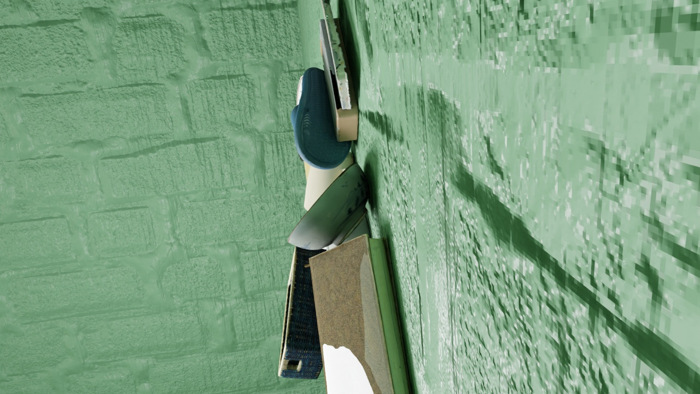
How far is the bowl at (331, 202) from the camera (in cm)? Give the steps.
Edges: (363, 172), (294, 246)
Actual size: about 13.9 cm
Size in the image = sqrt((363 - 294)^2 + (246 - 172)^2) = 101 px
Focal length: about 500 px
Depth = focal length * actual size / size in the image = 500 * 13.9 / 101 = 68.8 cm
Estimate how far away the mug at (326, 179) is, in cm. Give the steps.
Edges: (352, 154), (303, 206)
Actual size: about 12.0 cm
Size in the image = sqrt((352 - 303)^2 + (206 - 154)^2) = 71 px
Depth = focal length * actual size / size in the image = 500 * 12.0 / 71 = 84.5 cm
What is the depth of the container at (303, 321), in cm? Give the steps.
Edges: (313, 250), (298, 379)
Actual size: about 22.3 cm
Size in the image = sqrt((313 - 298)^2 + (379 - 250)^2) = 130 px
Depth = focal length * actual size / size in the image = 500 * 22.3 / 130 = 85.8 cm
